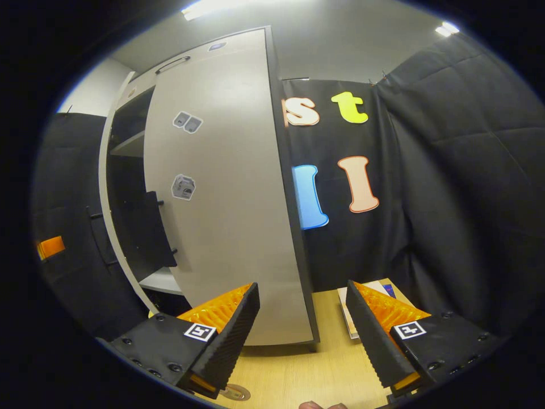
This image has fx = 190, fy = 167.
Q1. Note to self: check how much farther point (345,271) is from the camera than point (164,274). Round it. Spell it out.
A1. Seventeen inches.

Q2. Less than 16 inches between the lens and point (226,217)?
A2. Yes.

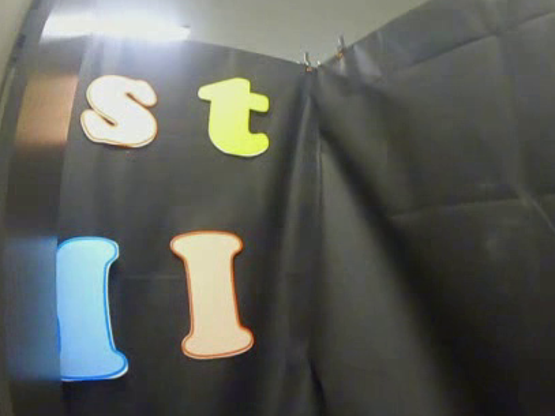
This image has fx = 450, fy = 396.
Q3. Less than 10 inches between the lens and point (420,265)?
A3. No.

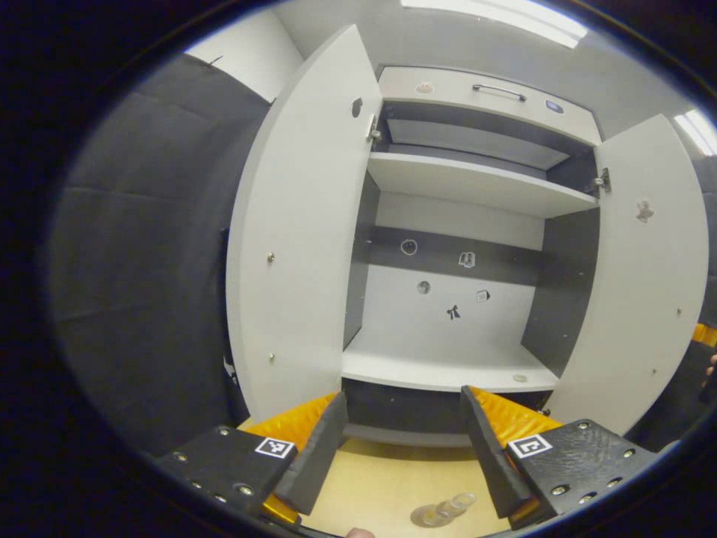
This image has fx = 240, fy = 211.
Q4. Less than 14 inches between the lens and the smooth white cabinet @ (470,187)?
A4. No.

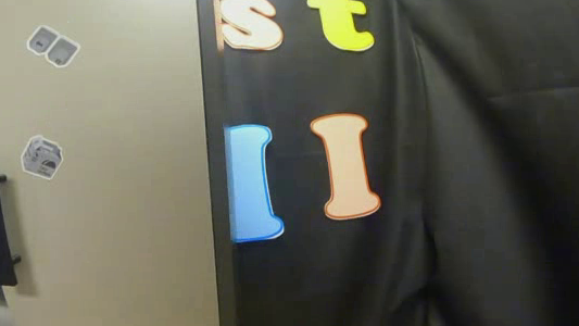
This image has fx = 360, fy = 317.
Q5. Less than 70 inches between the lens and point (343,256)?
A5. Yes.

